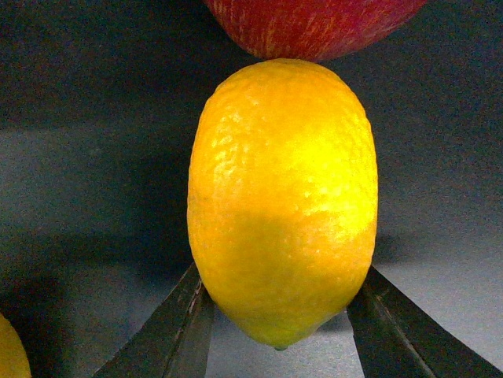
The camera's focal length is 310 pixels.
[INFO] camera depth of the red apple: 0.07 m.
[INFO] Euclidean the lemon at (283, 205)–the red apple at (314, 27): 0.04 m.
[INFO] the lemon actual length: 0.07 m.
[INFO] the lemon width estimate: 0.05 m.
